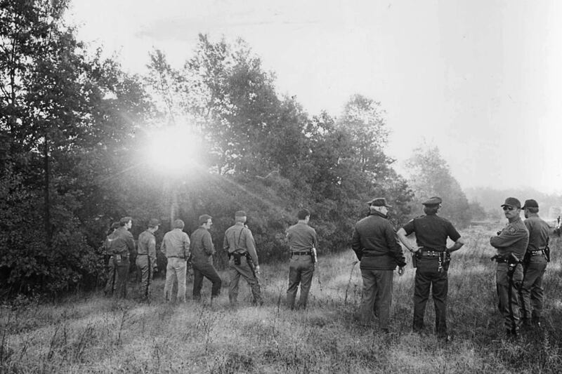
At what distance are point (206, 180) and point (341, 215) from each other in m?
9.61

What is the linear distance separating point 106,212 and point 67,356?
8685 mm

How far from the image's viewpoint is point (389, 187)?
2922cm

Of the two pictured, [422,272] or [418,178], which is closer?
[422,272]

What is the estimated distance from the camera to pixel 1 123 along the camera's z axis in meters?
10.2

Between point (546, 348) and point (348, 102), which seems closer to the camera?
point (546, 348)

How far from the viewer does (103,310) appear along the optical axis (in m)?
7.79

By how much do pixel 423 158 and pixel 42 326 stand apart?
4788 cm

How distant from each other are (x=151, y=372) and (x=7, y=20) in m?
11.6

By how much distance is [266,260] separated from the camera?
1786 centimetres

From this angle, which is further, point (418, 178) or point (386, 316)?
point (418, 178)

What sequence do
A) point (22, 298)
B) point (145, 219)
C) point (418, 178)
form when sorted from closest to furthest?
point (22, 298) < point (145, 219) < point (418, 178)

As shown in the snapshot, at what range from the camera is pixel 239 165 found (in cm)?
1728

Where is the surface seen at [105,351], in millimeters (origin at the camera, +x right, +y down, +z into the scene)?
(-2465, 2312, 4848)

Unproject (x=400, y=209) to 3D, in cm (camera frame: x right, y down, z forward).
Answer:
(976, 183, 2808)

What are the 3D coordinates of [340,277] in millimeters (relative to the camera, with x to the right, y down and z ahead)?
(1852, 2828, 10758)

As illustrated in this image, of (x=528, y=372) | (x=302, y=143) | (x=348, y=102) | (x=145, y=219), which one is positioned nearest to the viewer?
(x=528, y=372)

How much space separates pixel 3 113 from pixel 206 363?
1011cm

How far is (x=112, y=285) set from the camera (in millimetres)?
9992

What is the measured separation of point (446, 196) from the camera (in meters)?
45.6

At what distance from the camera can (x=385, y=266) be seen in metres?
5.86

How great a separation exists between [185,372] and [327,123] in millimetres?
18708

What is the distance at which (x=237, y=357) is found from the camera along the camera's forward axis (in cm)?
471
